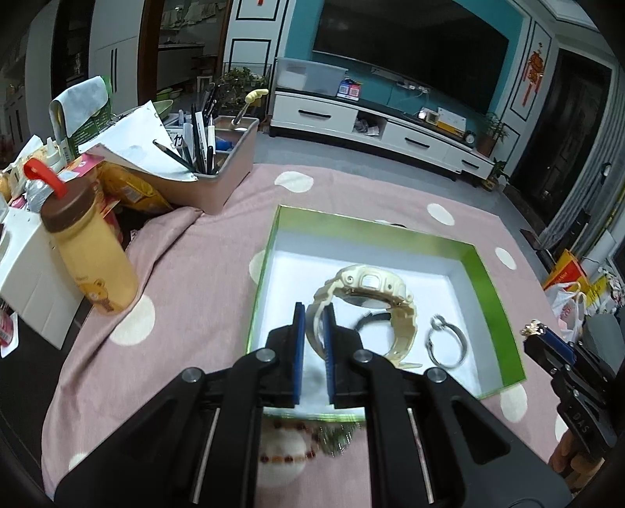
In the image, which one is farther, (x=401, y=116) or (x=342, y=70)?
(x=401, y=116)

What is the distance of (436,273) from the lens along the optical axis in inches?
13.06

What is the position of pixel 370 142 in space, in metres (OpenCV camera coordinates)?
(0.448, -0.807, 1.677)

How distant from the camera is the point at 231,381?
0.062 m

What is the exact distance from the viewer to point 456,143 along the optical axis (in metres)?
1.612

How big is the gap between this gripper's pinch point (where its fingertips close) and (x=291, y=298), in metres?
0.135

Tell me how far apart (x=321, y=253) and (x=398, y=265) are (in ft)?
0.363

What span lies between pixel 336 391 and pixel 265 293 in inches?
6.88

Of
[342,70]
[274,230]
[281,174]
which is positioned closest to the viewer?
[274,230]

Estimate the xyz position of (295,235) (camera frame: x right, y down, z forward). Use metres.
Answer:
(-0.020, -0.015, 0.281)

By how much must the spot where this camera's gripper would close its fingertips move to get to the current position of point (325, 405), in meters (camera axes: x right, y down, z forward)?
(0.012, 0.109, 0.054)

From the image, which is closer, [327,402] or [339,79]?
[327,402]

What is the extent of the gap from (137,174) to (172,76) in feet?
10.346

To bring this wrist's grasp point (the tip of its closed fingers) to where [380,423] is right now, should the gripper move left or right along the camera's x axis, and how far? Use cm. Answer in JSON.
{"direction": "right", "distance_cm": 1.8}

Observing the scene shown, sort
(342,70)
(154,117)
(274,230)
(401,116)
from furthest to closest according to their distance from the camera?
(401,116) → (342,70) → (154,117) → (274,230)

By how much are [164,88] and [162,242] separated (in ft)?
10.104

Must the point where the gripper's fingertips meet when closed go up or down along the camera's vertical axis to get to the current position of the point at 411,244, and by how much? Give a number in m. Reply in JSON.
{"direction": "up", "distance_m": 0.039}

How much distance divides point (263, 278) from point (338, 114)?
1.668 meters

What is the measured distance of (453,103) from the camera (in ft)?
5.248

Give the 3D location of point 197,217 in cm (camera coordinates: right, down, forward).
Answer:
(-16.5, -4.3, 31.4)

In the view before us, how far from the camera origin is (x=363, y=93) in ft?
5.479

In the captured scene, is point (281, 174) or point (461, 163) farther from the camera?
point (461, 163)

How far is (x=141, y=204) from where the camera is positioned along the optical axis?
26.1 centimetres

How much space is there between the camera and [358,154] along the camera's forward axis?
5.716ft

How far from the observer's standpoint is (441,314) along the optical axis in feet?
0.925

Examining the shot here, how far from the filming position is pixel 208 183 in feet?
0.955

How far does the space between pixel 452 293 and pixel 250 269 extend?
28.8cm
